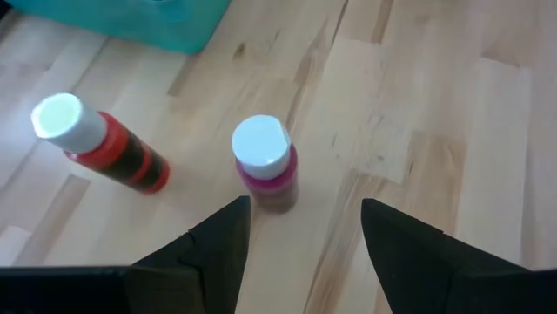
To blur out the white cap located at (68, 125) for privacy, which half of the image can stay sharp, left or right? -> right
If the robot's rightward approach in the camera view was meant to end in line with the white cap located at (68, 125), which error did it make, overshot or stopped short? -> overshot
